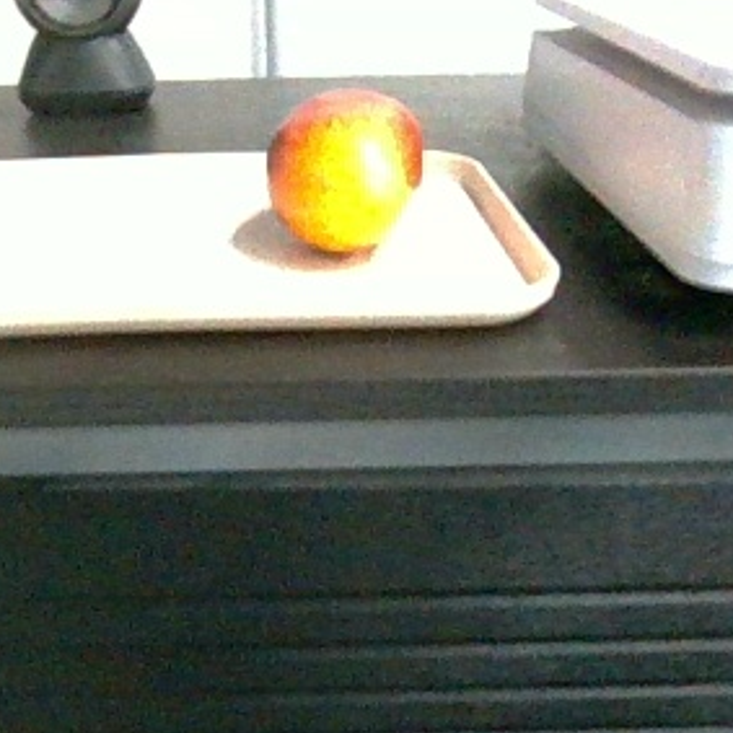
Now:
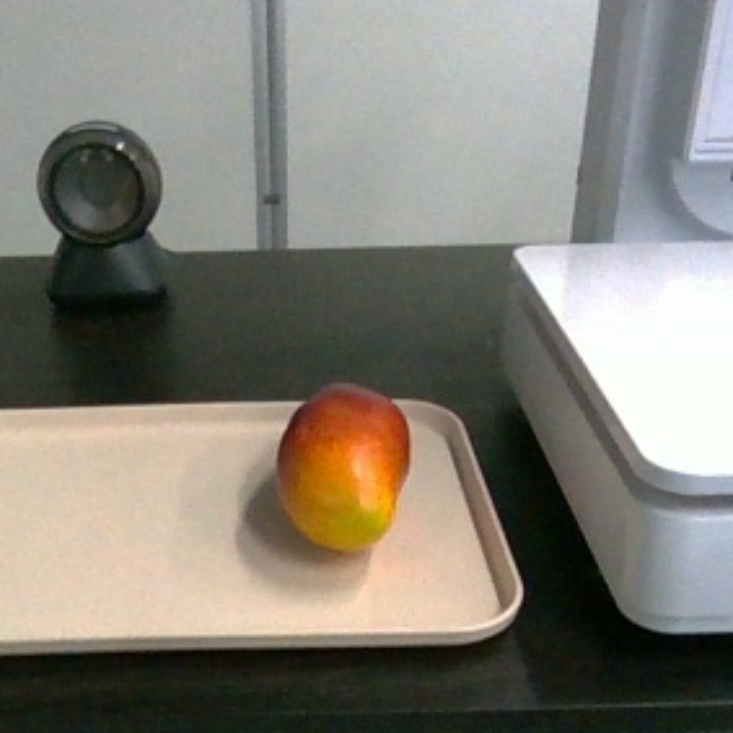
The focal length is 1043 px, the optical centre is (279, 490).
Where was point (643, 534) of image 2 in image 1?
[708, 162]
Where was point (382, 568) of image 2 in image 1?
[389, 267]
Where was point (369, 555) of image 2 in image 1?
[374, 257]
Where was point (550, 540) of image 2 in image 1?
[585, 254]
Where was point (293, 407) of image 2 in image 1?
hidden
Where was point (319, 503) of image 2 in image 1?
[317, 184]
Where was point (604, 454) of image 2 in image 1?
[655, 101]
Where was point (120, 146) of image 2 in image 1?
out of view
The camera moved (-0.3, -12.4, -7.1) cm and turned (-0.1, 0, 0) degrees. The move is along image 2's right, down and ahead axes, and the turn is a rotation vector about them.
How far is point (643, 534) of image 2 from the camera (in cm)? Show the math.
Match in image 1: (708, 162)
Lens distortion: small
Without the rotation = (708, 162) rotated by (0.1, 0, 0) degrees = (708, 160)
Shift in y = 160 − 534 = -374 px
Pixels from centre = 160 − 490 = -330 px
Depth = (focal length × move down − pixels from centre × move ahead) ÷ shift = (1043 × (-12.4) − (-330) × (-7.1)) ÷ (-374) = (-12933.2 − 2343) ÷ (-374) = -15276.2 ÷ (-374) = 40.8 cm
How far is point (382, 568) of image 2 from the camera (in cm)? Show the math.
Match in image 1: (389, 267)
Lens distortion: small
Without the rotation = (389, 267) rotated by (0.1, 0, 0) degrees = (389, 265)
Shift in y = 265 − 568 = -303 px
Pixels from centre = 265 − 490 = -225 px
Depth = (focal length × move down − pixels from centre × move ahead) ÷ shift = (1043 × (-12.4) − (-225) × (-7.1)) ÷ (-303) = (-12933.2 − 1597.5) ÷ (-303) = -14530.7 ÷ (-303) = 48.0 cm
